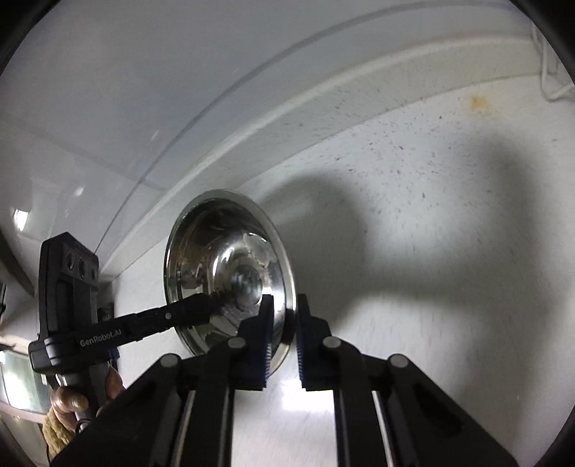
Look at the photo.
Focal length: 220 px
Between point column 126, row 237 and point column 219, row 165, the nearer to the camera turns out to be point column 219, row 165.
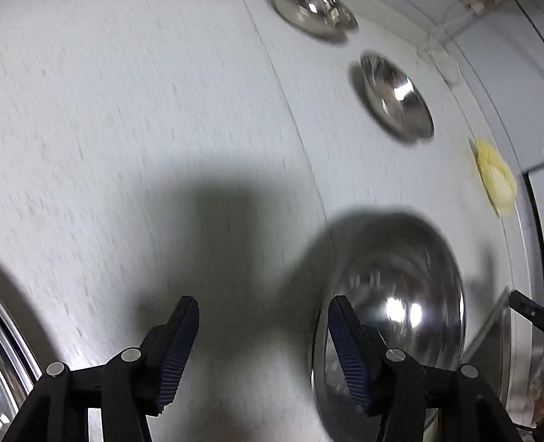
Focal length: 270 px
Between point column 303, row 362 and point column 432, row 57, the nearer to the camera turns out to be point column 303, row 362.
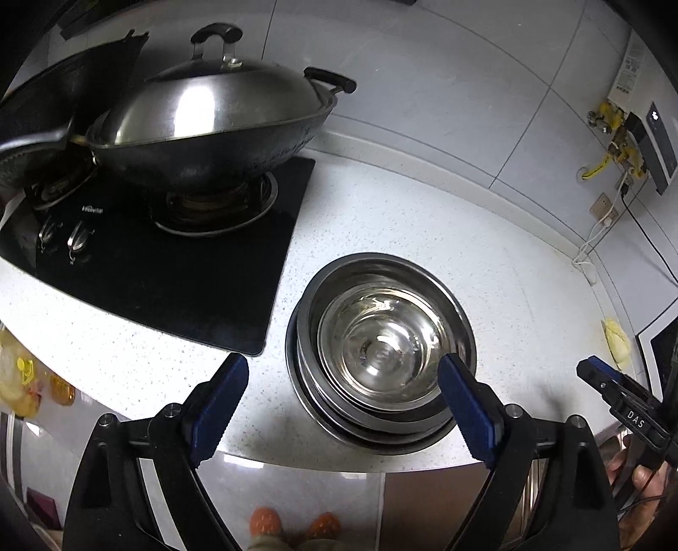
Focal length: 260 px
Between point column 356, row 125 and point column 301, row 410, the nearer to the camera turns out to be point column 301, row 410.
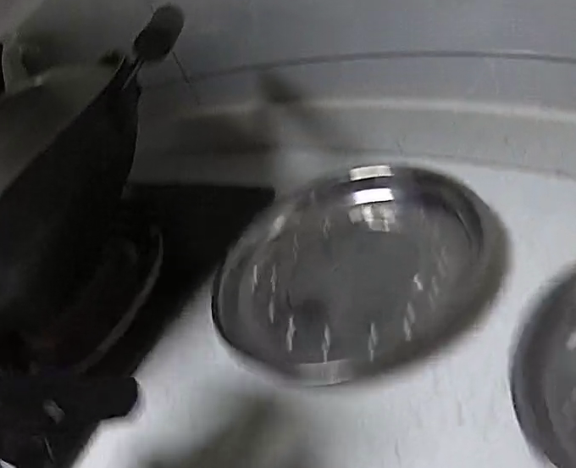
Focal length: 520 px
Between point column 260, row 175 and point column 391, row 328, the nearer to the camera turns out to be point column 391, row 328.
